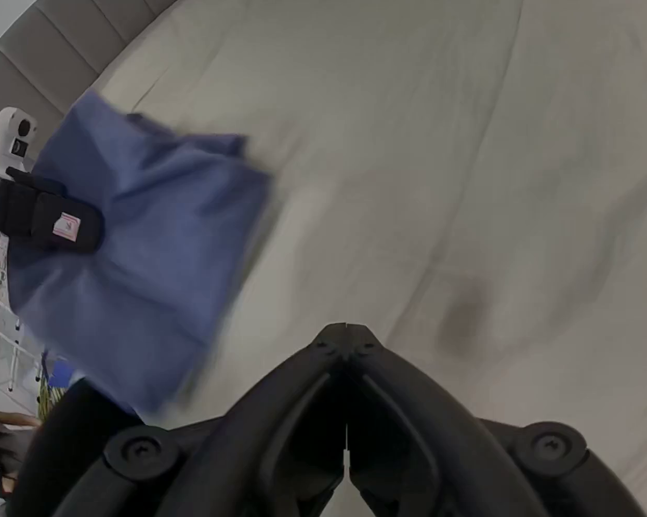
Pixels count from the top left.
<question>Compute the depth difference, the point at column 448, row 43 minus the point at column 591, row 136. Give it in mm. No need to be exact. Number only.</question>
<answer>62</answer>
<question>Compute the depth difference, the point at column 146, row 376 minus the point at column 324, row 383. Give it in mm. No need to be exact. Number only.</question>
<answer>105</answer>
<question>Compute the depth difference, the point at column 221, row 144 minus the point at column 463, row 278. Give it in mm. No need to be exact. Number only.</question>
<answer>83</answer>
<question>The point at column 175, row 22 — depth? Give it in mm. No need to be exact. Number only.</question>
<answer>497</answer>
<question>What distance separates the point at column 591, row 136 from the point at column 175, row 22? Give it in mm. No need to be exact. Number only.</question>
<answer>819</answer>
